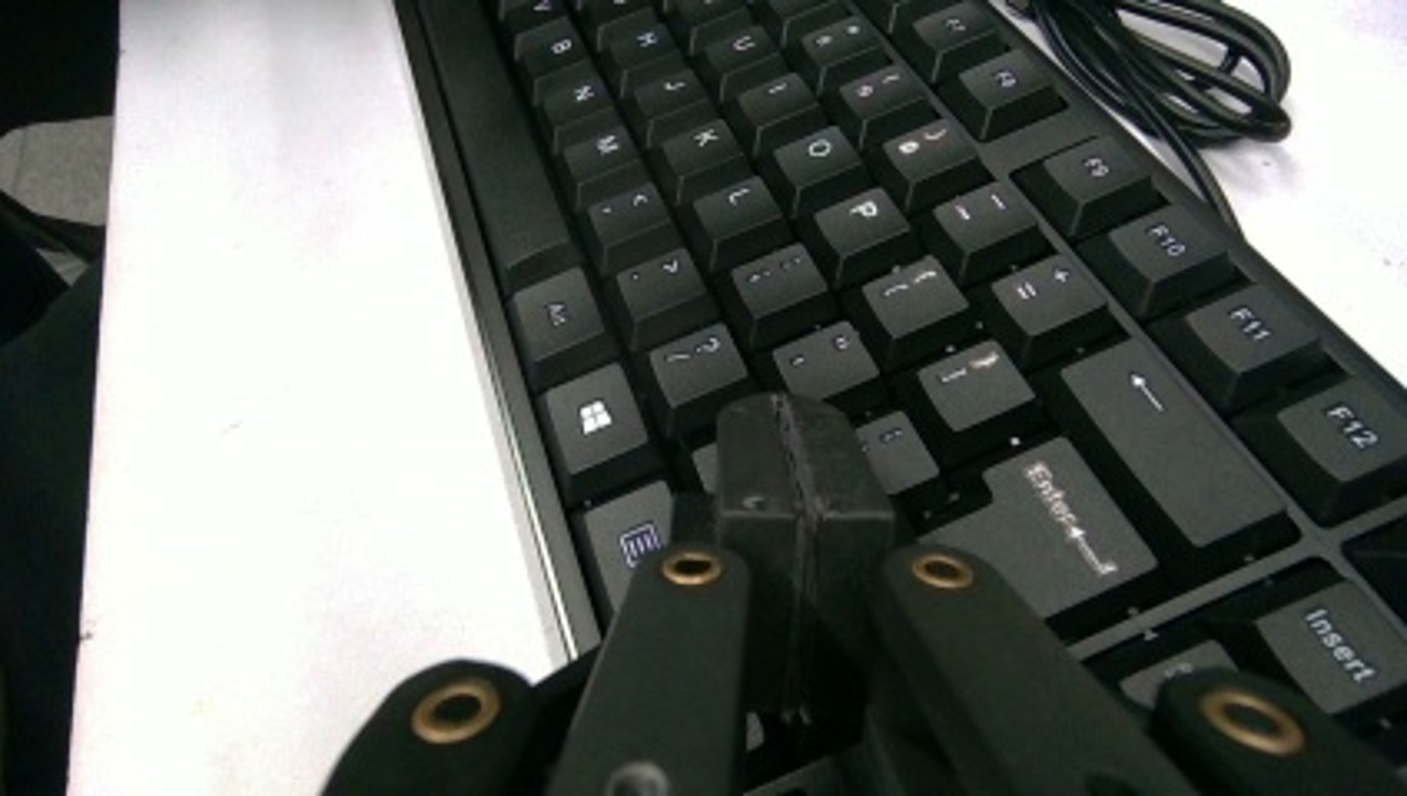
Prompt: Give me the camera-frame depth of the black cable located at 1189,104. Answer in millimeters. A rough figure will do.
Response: Relative to the camera, the black cable located at 1189,104 sits at a depth of 151 millimeters.

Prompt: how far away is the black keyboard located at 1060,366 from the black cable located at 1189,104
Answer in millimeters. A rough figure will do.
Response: Going straight from the black cable located at 1189,104 to the black keyboard located at 1060,366 covers 82 millimeters.

